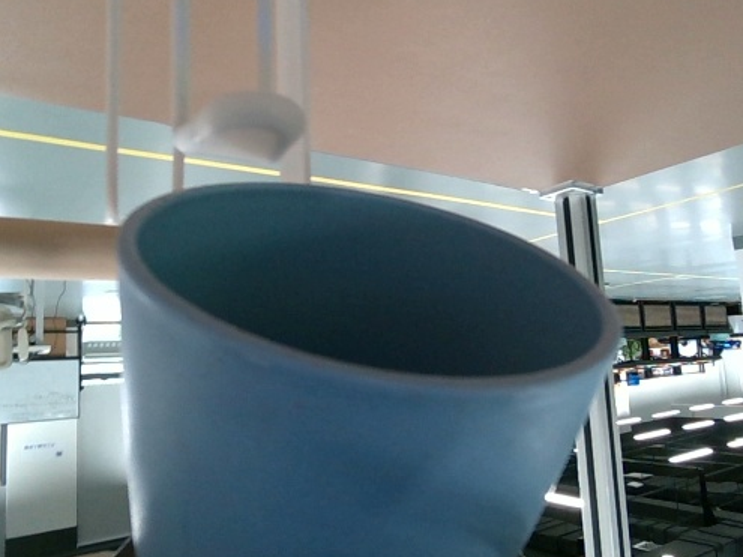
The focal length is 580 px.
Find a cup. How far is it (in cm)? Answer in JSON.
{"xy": [363, 373], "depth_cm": 6.7}
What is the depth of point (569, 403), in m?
0.079
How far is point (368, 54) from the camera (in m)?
0.377
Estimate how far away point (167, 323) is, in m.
0.071
